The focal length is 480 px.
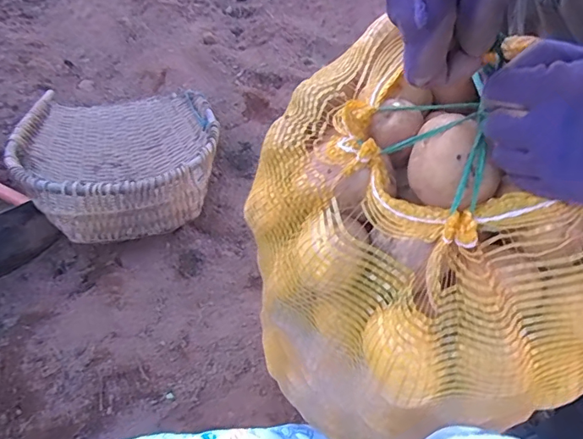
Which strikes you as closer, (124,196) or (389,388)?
(389,388)

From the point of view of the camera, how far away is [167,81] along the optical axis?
1551 mm

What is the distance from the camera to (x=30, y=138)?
47.47 inches

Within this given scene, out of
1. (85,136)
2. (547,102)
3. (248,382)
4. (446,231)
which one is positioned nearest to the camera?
(547,102)

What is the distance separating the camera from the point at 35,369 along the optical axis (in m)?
0.966

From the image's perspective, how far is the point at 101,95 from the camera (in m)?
1.576

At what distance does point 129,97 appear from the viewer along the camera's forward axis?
1553 millimetres

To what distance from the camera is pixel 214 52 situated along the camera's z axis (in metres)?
1.633

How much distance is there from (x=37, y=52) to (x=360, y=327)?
5.802 ft

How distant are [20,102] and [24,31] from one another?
0.517m

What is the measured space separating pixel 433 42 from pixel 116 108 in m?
1.371

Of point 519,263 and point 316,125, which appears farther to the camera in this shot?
point 316,125

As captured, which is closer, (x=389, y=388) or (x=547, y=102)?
(x=547, y=102)

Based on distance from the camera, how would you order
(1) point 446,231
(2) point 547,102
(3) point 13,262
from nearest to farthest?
(2) point 547,102, (1) point 446,231, (3) point 13,262

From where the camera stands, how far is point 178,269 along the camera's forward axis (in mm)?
1102

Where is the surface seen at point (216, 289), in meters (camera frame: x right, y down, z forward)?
(-0.167, 0.155, 1.077)

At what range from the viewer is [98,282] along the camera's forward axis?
107.4 cm

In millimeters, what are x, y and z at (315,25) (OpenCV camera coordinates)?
(89, -728, 1810)

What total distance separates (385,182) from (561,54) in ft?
0.406

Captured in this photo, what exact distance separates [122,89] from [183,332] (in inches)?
37.47

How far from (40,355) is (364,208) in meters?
0.912

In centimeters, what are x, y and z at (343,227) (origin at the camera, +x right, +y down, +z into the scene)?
(3.4, 0.5, 31.7)

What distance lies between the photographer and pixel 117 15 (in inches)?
71.84
